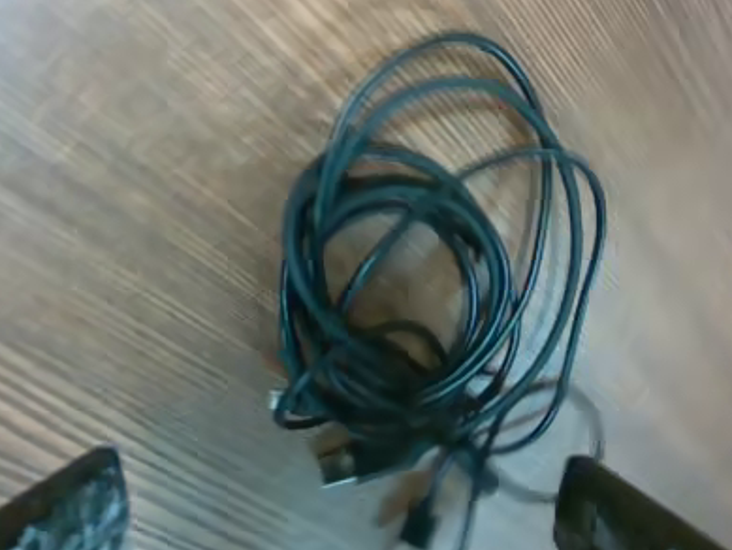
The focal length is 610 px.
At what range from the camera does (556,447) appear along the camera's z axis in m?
0.291

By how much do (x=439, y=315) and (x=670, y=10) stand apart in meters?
0.143

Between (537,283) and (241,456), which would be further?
(537,283)

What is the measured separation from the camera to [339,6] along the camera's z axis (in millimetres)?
182

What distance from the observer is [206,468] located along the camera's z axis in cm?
22.1

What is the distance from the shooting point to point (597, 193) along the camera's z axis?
0.795ft

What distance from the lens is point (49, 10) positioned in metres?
0.154

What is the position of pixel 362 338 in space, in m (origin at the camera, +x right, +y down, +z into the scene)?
(-0.002, 0.023, 0.223)

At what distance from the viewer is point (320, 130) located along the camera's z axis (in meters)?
0.193

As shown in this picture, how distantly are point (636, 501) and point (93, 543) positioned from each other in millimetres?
73

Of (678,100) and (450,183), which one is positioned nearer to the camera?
(450,183)

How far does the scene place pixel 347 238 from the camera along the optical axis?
0.210 meters

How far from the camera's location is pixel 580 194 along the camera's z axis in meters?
0.244

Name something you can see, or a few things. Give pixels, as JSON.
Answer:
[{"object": "cables", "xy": [424, 287]}]

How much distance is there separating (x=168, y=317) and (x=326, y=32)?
0.102 metres

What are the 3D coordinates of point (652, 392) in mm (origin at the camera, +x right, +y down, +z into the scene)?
(141, 58, 304)

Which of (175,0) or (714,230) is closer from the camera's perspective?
(175,0)

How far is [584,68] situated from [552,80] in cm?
1.4
